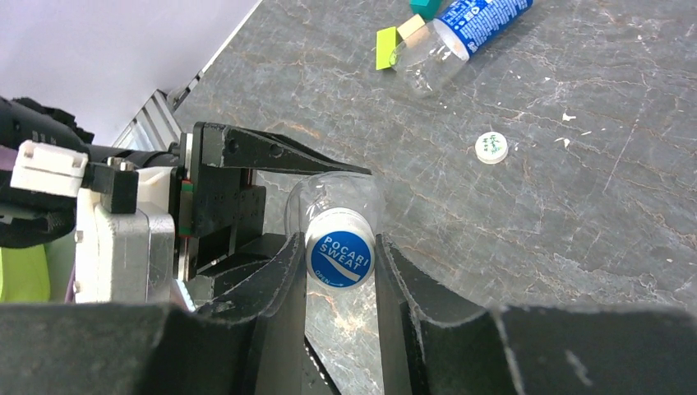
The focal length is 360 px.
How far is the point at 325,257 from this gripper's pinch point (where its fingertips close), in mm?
14

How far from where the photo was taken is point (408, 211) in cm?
38.1

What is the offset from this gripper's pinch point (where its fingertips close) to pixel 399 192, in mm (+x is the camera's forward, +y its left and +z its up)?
(242, -60, 24)

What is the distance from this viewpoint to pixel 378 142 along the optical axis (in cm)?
41.9

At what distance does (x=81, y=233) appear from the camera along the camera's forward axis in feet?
0.443

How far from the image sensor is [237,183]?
8.78 inches

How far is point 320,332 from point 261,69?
1.296ft

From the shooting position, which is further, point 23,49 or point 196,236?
point 23,49

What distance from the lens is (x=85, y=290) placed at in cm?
13.4

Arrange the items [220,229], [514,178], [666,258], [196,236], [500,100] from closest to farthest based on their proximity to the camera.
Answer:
[196,236] → [220,229] → [666,258] → [514,178] → [500,100]

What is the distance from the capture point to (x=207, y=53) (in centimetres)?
68.5

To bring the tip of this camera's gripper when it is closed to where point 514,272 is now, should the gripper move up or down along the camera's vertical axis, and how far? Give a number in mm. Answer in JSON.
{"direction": "down", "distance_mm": 50}

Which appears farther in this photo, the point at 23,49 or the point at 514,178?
the point at 23,49

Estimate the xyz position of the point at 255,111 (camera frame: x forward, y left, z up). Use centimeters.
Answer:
(53.1, 13.7, 13.0)

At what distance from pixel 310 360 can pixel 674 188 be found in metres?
0.370

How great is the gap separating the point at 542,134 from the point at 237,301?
0.344m

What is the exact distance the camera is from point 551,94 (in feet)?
1.124

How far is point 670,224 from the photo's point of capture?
0.277 m

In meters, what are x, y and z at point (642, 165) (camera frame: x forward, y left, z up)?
(0.295, -0.248, 0.028)

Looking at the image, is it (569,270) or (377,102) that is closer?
(569,270)

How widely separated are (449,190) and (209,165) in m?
0.255

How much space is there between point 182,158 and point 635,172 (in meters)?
0.347

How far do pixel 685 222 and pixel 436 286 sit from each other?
11.95 inches

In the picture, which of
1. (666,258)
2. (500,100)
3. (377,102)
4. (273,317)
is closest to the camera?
(273,317)

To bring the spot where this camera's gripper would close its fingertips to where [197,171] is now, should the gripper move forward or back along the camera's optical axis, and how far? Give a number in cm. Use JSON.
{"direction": "forward", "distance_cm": 3.1}

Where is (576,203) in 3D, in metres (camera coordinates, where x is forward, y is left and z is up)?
(0.310, -0.202, -0.004)

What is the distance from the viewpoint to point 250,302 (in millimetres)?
77
